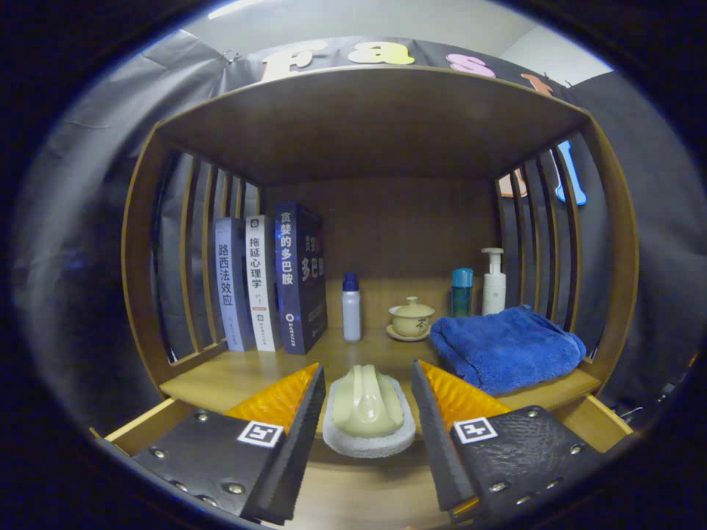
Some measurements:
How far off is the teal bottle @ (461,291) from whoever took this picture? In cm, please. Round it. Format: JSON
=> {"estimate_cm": 40}
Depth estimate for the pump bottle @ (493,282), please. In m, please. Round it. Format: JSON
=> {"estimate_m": 0.40}
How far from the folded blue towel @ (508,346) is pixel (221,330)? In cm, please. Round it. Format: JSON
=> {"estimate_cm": 43}
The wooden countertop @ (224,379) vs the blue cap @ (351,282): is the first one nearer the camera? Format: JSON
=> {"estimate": true}
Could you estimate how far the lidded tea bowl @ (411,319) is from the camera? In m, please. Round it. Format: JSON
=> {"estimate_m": 0.38}
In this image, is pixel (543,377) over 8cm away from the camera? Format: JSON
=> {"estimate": true}
